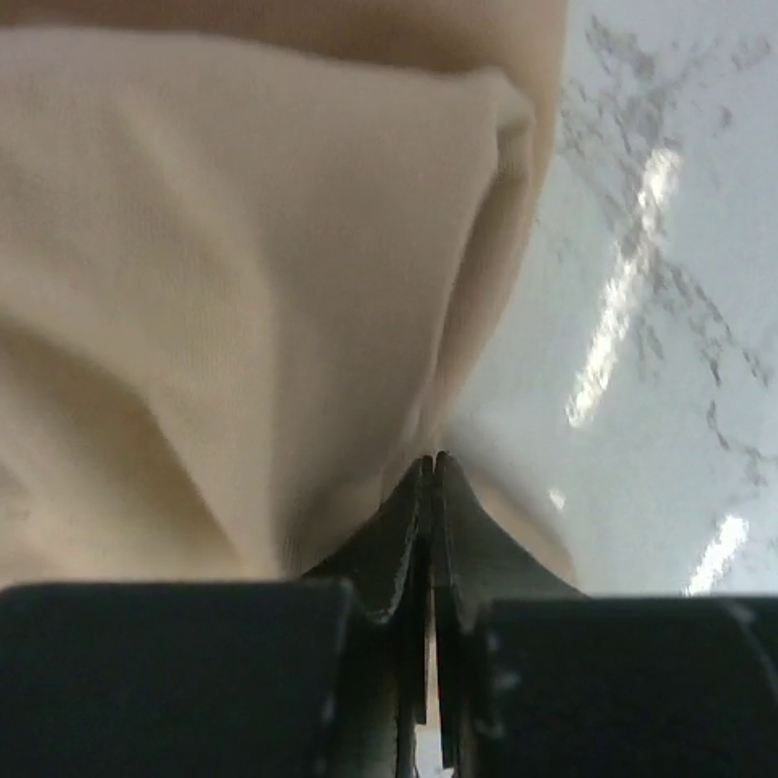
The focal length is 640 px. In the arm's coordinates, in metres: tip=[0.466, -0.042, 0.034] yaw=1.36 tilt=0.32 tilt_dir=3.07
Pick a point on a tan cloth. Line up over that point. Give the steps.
Tan cloth: at (216, 258)
Going straight down, the gripper lands at: (435, 439)
Error right in the image ≈ -0.043 m
Error up in the image ≈ 0.050 m
Image right, in the arm's axes = (cos(yaw), sin(yaw)) = (cos(1.36), sin(1.36)) = (0.209, 0.978)
Image up, in the arm's axes = (-sin(yaw), cos(yaw)) = (-0.978, 0.209)
Move = error right × image right + error up × image up = -0.043 × (0.209, 0.978) + 0.050 × (-0.978, 0.209) = (-0.058, -0.032) m
Goal = tip + move = (0.466, -0.042) + (-0.058, -0.032) = (0.408, -0.074) m
Distance to move = √((-0.058)² + (-0.032)²) = 0.066 m
Lined up already (within 0.02 m)? 0.066 ≥ 0.02, so no
